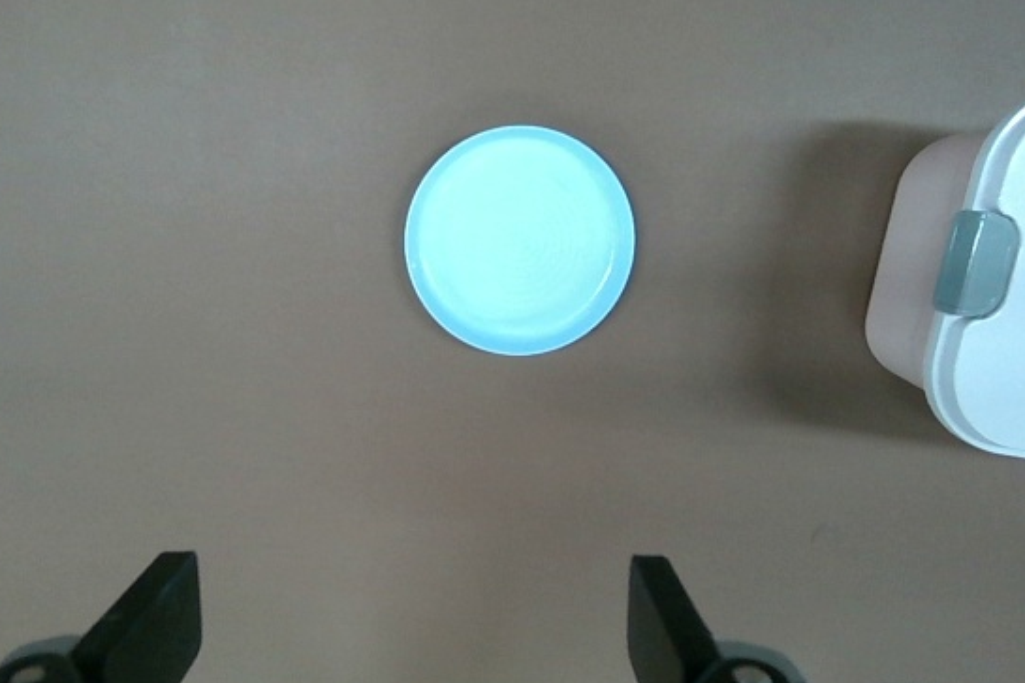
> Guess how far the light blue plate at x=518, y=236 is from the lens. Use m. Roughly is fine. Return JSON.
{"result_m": 0.60}
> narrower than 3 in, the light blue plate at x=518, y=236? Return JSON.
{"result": false}
